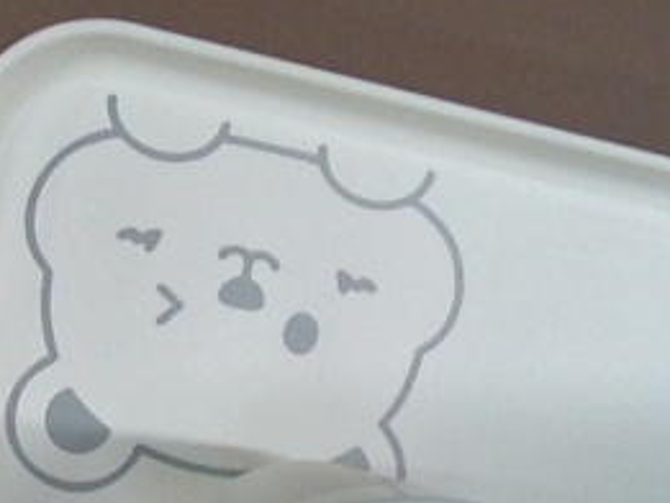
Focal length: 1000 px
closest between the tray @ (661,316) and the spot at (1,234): spot at (1,234)
